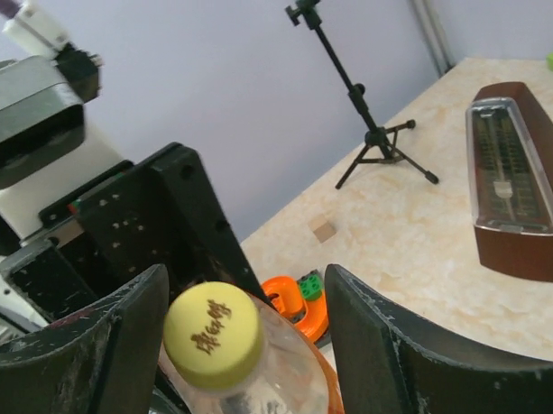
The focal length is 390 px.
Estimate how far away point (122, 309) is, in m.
0.10
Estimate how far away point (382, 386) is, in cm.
8.5
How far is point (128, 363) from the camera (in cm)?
9.9
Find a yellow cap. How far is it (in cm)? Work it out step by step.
Location: (213, 325)
Edge pixels: (213, 282), (213, 390)
Span in the image = 390 - 282 = 108 px
Actual span ≈ 3.0 cm
Depth = focal length × actual span / span in the image = 390 × 3.0 / 108 = 10.8 cm
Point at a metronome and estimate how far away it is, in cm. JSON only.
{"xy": [534, 202], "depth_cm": 35.9}
